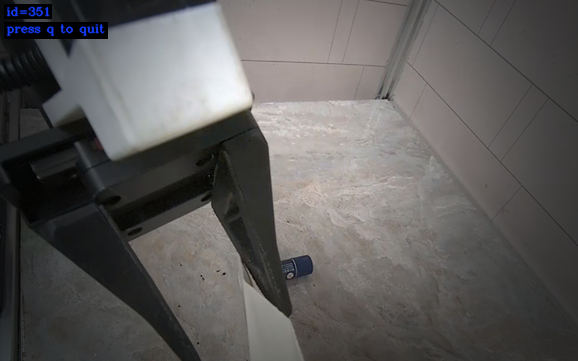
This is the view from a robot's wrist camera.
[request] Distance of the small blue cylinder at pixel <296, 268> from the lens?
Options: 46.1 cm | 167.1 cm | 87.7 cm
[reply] 46.1 cm
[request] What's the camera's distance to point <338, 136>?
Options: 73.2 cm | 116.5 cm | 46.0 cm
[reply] 73.2 cm
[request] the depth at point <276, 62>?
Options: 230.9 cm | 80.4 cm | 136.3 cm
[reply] 80.4 cm
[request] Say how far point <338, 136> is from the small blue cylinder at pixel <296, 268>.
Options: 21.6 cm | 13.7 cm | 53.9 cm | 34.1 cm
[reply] 34.1 cm
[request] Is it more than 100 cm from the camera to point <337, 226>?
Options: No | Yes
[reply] No
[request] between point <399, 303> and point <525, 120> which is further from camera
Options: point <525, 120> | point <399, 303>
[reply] point <525, 120>
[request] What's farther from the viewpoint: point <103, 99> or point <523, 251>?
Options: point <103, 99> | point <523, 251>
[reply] point <523, 251>
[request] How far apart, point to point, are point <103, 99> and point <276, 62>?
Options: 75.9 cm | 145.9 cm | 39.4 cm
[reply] 75.9 cm
